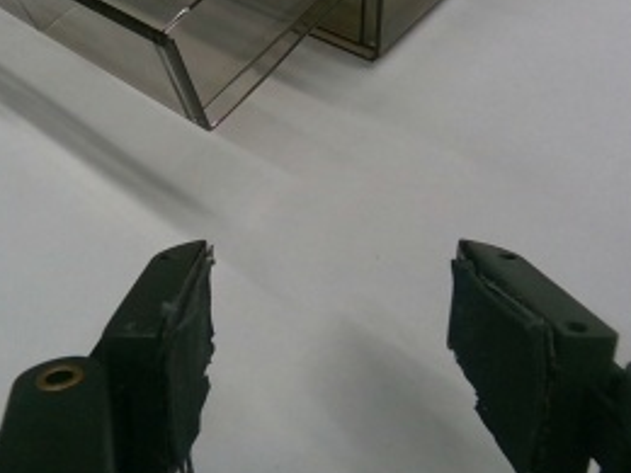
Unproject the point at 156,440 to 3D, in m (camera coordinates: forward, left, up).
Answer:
(0.070, 0.022, -0.028)

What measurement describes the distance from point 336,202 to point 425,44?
7.9cm

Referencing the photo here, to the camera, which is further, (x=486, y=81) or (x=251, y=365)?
(x=486, y=81)

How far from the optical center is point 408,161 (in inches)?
6.68

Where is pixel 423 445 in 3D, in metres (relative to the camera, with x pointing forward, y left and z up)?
(0.124, -0.025, -0.049)

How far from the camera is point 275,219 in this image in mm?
161

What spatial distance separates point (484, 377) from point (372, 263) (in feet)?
0.22

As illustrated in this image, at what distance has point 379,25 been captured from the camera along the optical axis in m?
0.18

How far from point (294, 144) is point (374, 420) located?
92 millimetres

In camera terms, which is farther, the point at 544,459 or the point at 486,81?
the point at 486,81

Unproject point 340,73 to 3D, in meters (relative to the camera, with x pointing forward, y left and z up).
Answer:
(0.194, -0.009, 0.059)

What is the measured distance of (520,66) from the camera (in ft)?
0.62

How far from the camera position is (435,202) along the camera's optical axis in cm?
16.1

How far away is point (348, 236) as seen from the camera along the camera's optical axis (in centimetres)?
15.6

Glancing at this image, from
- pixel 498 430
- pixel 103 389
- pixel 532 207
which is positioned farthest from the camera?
pixel 532 207

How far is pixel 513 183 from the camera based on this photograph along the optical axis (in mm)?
163

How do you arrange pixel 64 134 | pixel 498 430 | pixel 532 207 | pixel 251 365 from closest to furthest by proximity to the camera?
pixel 498 430 < pixel 251 365 < pixel 532 207 < pixel 64 134

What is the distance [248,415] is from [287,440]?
0.01 metres

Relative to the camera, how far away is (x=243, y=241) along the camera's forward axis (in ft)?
0.52

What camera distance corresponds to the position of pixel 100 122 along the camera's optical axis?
0.19 metres

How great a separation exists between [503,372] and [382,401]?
0.179ft

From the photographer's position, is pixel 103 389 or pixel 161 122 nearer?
pixel 103 389

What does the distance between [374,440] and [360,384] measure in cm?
1.4
